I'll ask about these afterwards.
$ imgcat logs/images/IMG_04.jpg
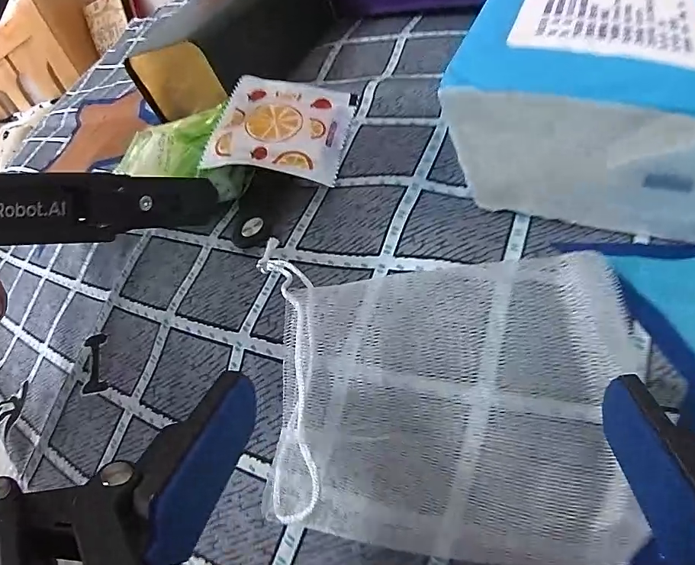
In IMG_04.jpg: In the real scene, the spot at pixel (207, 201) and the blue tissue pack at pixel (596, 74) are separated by 15 cm, point to point.
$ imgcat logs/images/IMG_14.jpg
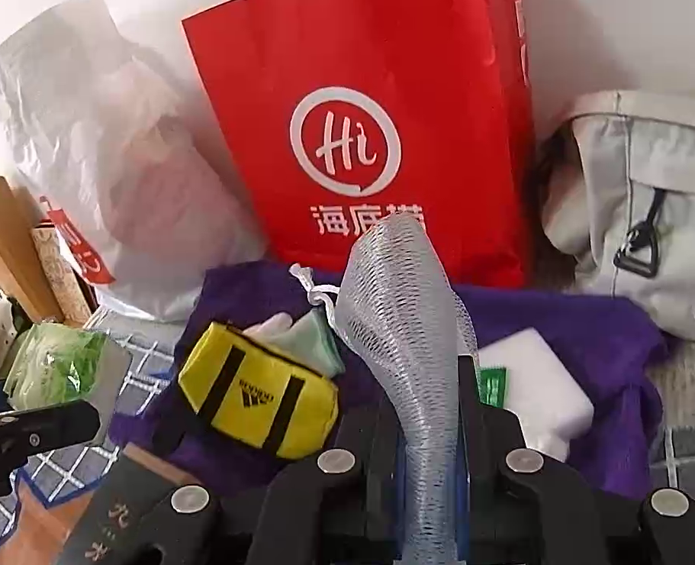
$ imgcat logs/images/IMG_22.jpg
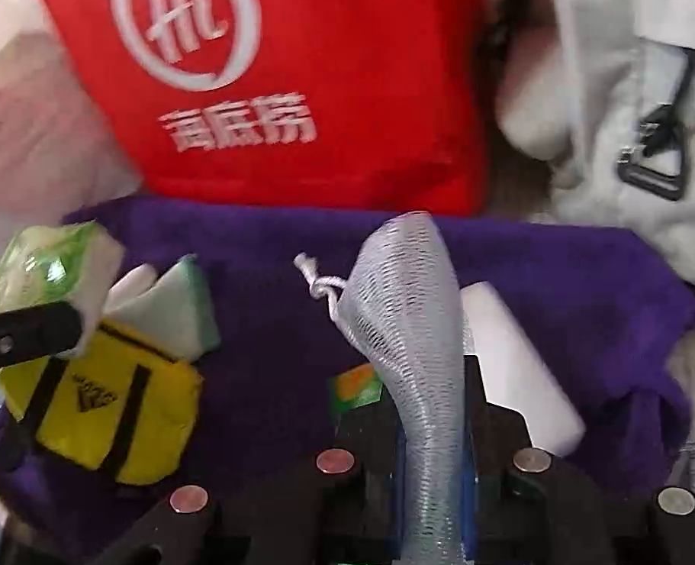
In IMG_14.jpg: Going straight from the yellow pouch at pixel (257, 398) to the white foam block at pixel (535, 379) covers 19 cm.
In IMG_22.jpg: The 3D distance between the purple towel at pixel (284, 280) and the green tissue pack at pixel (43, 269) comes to 13 cm.
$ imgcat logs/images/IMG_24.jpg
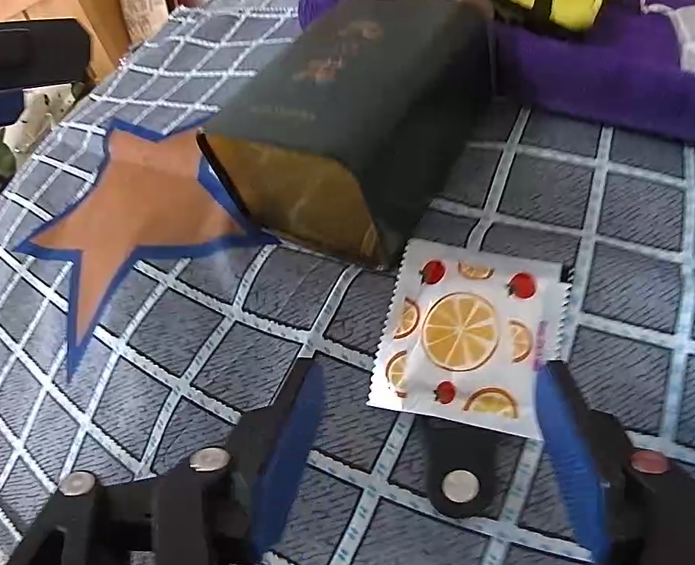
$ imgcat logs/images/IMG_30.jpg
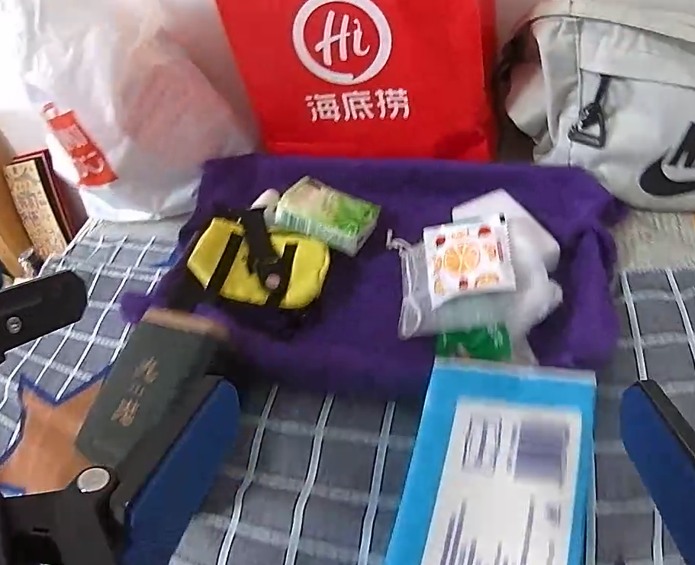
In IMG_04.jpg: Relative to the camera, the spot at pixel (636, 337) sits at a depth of 12 cm.
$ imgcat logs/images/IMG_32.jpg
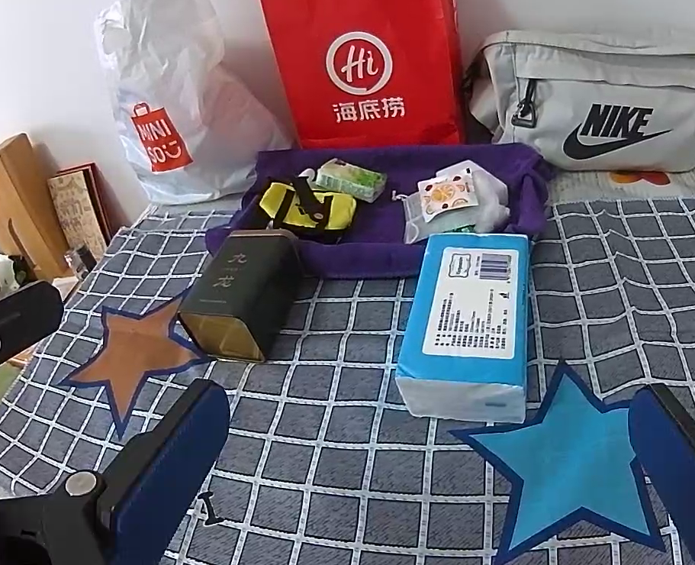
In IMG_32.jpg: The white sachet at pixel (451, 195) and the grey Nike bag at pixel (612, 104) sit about 24 cm from each other.
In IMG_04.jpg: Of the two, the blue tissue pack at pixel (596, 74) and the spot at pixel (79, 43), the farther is the spot at pixel (79, 43).
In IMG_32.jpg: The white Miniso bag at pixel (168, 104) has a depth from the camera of 54 cm.
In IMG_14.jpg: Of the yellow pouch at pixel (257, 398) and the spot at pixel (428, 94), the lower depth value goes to the spot at pixel (428, 94).
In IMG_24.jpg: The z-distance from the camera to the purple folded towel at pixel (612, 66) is 17 cm.
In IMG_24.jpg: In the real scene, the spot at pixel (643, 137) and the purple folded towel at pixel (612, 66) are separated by 4 cm, point to point.
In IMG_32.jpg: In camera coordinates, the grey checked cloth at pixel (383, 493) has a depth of 31 cm.
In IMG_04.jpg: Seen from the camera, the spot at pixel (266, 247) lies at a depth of 19 cm.
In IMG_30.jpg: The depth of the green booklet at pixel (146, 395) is 27 cm.
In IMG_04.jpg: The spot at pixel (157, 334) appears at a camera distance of 19 cm.
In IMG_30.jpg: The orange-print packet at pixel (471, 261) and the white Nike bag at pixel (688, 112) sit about 22 cm from each other.
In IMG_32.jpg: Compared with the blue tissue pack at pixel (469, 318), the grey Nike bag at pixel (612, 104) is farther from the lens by 13 cm.
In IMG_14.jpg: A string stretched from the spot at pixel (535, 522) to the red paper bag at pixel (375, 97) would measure 27 cm.
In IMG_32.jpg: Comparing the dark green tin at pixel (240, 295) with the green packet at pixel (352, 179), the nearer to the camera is the dark green tin.
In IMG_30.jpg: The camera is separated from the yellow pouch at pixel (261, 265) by 36 cm.
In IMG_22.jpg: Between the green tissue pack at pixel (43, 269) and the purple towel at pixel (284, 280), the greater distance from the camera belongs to the purple towel.
